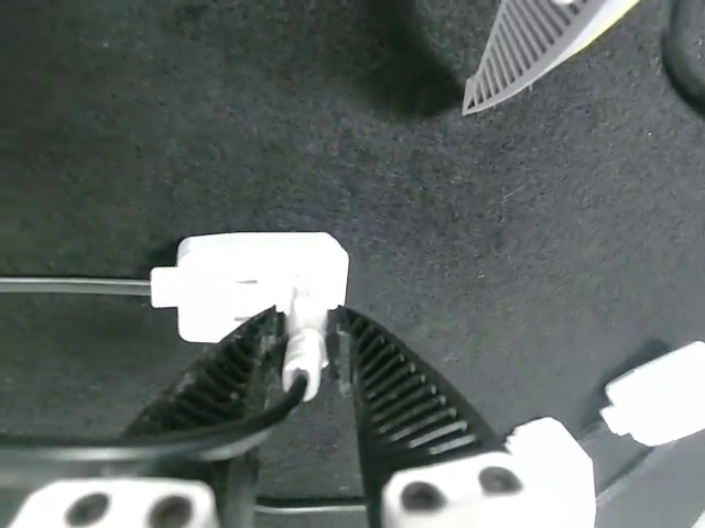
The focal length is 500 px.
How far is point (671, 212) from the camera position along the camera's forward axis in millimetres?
206

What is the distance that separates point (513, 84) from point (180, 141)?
0.292 feet

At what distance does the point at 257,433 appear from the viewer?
88mm

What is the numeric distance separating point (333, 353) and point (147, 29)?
0.095m

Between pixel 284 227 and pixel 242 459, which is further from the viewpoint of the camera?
pixel 284 227

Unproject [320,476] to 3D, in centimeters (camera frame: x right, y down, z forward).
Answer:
(-1.1, 9.0, 20.7)

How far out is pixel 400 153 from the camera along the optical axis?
6.32 inches

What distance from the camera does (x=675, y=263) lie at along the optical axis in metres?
0.219

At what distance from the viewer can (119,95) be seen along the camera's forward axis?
0.431 feet

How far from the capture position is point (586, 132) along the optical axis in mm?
178

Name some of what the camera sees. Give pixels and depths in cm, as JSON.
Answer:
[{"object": "black table", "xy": [474, 253], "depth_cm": 18.5}, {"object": "white plug", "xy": [305, 350], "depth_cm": 12.1}, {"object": "white socket block", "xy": [248, 284], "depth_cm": 14.6}]

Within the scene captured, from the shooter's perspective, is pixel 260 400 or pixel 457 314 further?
pixel 457 314

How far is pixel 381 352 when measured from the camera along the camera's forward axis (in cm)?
11.6

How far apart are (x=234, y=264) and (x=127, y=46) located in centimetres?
6.3

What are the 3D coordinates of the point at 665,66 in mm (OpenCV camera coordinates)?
(113, -68, 177)

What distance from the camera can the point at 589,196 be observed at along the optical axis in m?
0.190

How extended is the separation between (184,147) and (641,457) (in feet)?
0.921

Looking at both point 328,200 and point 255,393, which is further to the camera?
point 328,200
